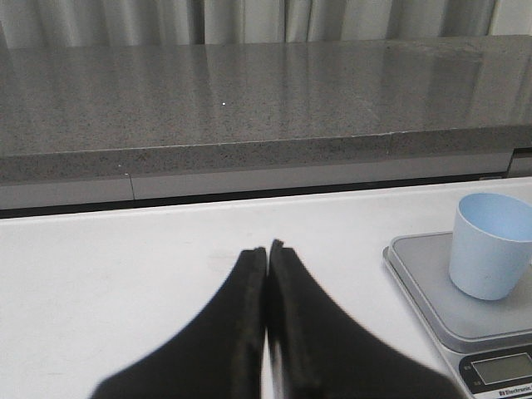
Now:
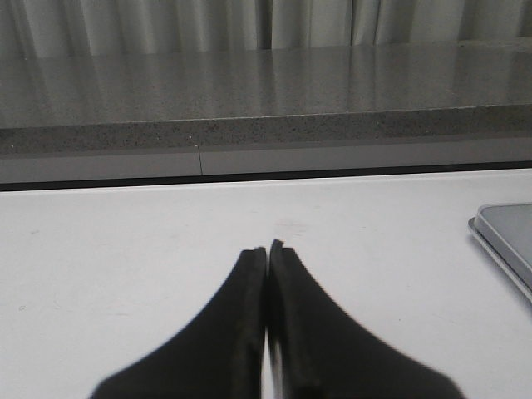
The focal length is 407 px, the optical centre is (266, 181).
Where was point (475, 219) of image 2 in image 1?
[388, 251]
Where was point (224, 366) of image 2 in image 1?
on the gripper
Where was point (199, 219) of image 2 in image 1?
[133, 253]
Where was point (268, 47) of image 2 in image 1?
[201, 42]
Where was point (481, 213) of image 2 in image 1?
[393, 245]
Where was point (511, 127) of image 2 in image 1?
[424, 150]
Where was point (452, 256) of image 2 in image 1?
[368, 285]
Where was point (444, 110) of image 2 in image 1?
[365, 137]
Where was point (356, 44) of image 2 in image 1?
[290, 41]
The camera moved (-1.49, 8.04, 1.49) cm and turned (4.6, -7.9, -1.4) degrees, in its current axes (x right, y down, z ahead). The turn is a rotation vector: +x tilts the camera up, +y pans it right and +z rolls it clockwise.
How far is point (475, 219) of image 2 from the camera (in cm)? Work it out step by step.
Match in image 1: (388, 251)
Lens distortion: small
Corrected for the turn = (388, 251) rotated by (-4.6, 7.9, 1.4) degrees = (453, 294)
Parallax in y = 294 - 219 = 75 px
Pixels from centre = 294 - 181 = 113 px
Depth = (focal length * move down - pixels from centre * move ahead) / parallax = (407 * 8.04 - 113 * 1.49) / 75 = (3272.28 - 168.37) / 75 = 3103.91 / 75 = 41.4 cm
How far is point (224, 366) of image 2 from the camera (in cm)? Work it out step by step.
Match in image 1: it moves with the camera, so can't triangulate
Depth: about 6.3 cm
